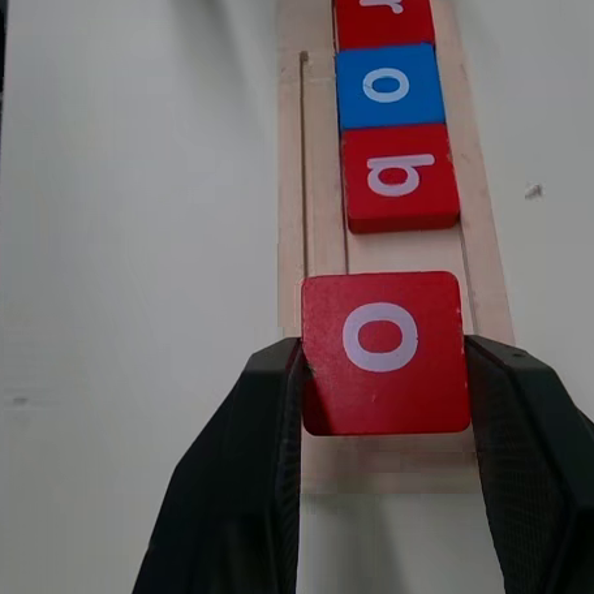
Does the small blue tile measure narrower than 1 cm? Yes or no? No.
Work out the camera-relative left/right, up/down and forward/back move that takes the small blue tile located at (379, 107) to the spot where the long pale wooden tray located at (391, 459) is. Round it. Right by 0 cm, down by 10 cm and back by 2 cm.
